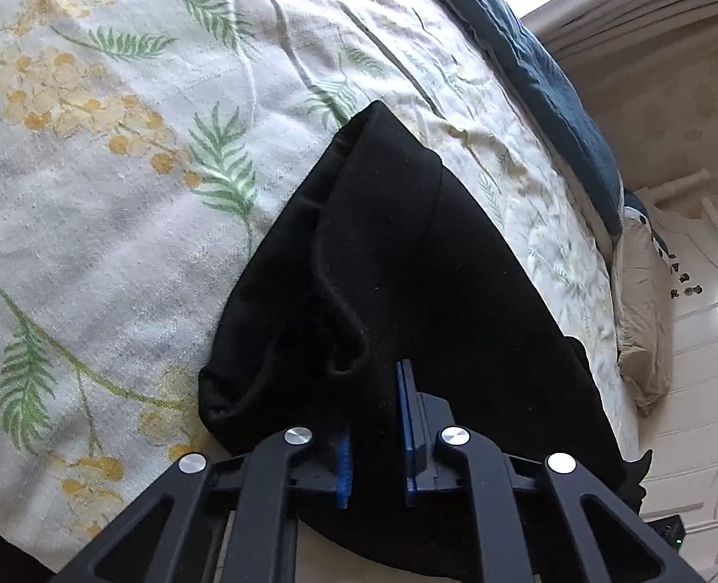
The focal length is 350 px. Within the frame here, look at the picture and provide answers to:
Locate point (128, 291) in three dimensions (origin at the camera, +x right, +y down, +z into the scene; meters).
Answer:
(-0.069, 0.000, 0.086)

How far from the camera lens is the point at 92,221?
0.264 ft

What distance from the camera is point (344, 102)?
0.175 meters

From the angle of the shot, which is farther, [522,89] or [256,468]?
[522,89]

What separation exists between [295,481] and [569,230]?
0.646m

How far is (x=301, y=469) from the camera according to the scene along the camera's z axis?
7.3 cm

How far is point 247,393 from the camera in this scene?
10.0 cm

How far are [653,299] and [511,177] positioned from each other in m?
0.641

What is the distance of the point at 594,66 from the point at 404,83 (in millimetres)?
1476

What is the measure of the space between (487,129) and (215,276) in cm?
33.7

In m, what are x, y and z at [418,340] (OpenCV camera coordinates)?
(0.024, 0.020, 0.137)

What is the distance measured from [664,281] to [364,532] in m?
1.175

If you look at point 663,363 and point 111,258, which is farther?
point 663,363

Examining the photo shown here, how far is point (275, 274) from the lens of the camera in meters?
0.118

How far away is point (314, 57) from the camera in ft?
0.565

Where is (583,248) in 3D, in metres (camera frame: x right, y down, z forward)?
(0.466, -0.088, 0.609)

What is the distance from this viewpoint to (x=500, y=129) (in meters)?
0.400

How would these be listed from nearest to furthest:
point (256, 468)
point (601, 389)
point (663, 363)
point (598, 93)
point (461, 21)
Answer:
point (256, 468) < point (601, 389) < point (461, 21) < point (663, 363) < point (598, 93)

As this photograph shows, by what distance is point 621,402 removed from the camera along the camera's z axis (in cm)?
53.8

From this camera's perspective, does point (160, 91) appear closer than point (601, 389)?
Yes

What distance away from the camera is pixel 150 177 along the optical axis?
96 mm

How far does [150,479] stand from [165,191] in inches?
3.58

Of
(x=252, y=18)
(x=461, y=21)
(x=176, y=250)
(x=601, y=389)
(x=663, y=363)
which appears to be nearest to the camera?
(x=176, y=250)
